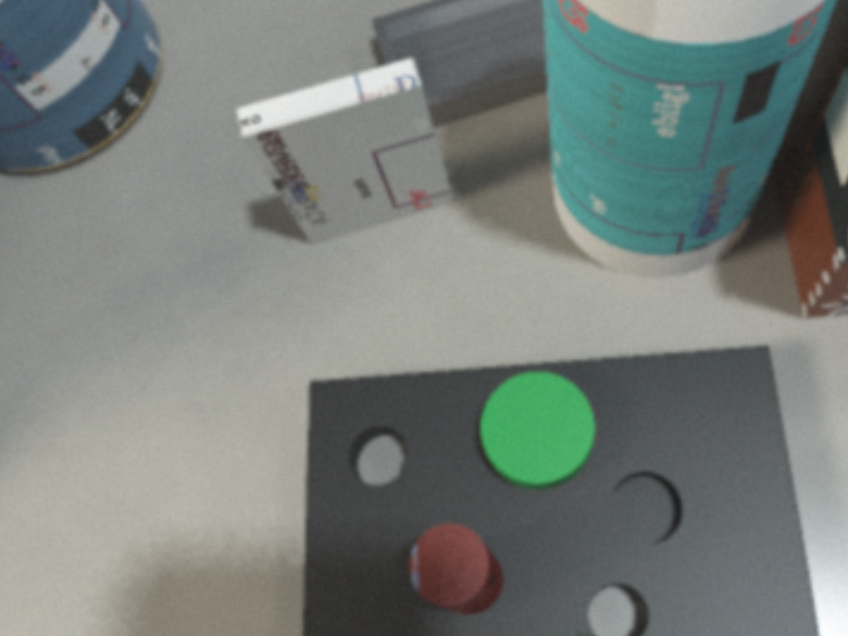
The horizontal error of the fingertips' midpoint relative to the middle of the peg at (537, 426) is 54 millimetres.
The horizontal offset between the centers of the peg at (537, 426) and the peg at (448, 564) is 38 millimetres.
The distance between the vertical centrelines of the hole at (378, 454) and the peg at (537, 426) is 41 millimetres.
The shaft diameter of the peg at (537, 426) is 27 millimetres.
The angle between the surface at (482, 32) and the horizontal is 0 deg.
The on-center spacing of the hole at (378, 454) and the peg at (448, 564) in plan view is 38 millimetres.
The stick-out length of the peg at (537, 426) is 9 millimetres.
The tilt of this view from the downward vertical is 23 deg.
